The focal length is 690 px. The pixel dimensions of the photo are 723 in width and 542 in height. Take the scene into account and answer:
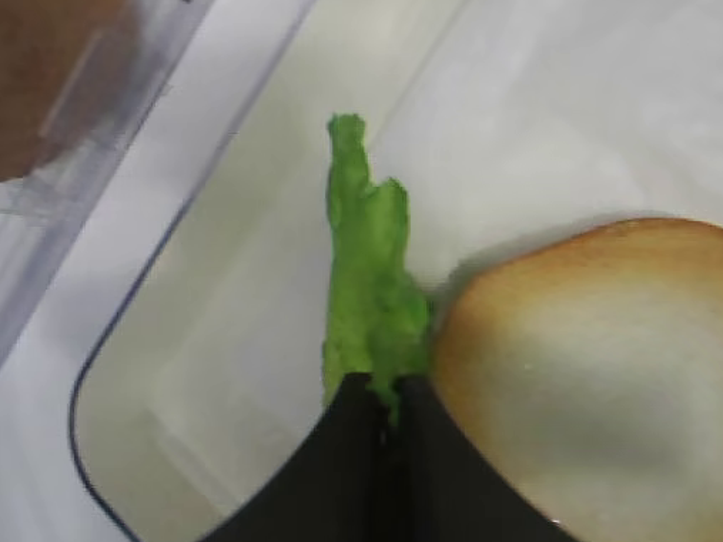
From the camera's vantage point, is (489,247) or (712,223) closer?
(712,223)

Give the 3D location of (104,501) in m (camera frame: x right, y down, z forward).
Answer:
(-0.078, 0.070, 0.218)

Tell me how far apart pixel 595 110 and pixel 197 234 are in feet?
0.393

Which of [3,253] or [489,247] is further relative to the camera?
[3,253]

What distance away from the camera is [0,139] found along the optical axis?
0.718ft

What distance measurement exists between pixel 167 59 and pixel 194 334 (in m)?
0.095

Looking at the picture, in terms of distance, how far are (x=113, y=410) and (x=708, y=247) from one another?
182mm

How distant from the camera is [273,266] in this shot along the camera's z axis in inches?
8.69

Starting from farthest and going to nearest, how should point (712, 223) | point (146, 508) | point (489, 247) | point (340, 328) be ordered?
point (146, 508) → point (489, 247) → point (712, 223) → point (340, 328)

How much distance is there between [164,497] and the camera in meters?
0.227

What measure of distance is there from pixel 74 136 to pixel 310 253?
0.093 m

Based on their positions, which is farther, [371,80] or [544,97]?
[371,80]

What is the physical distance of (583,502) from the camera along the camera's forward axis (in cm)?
16.4

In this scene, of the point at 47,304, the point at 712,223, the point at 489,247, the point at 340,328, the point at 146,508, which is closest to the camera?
the point at 340,328

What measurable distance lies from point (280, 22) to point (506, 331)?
0.126 m

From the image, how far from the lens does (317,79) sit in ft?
0.679

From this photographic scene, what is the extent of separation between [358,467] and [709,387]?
0.103 metres

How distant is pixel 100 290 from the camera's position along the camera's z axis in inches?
10.07

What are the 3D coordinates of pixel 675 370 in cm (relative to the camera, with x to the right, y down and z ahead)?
(7.1, 2.3, 15.6)

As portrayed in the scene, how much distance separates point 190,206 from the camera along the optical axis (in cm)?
20.8

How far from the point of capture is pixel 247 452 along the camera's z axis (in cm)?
22.5

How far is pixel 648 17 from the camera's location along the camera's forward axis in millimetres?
175

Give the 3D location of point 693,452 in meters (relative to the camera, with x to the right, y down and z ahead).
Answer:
(0.075, 0.041, 0.155)
